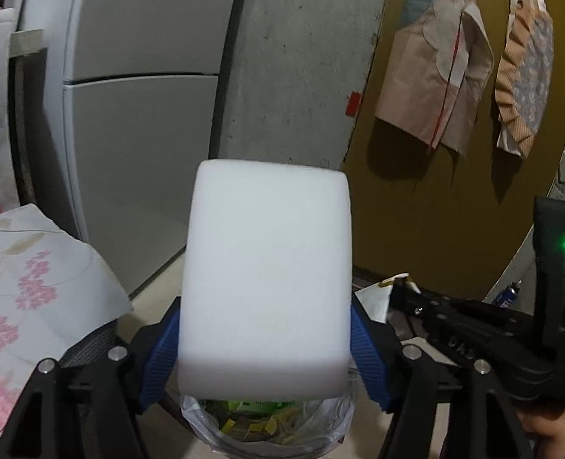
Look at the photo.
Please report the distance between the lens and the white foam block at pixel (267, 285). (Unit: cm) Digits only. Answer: 9.9
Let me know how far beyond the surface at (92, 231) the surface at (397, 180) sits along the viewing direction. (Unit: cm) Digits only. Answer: 25.7
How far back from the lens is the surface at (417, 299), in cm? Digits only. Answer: 17.5
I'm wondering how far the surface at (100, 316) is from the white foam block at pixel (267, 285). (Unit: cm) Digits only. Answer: 14.8
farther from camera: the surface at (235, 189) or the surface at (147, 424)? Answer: surface at (147, 424)
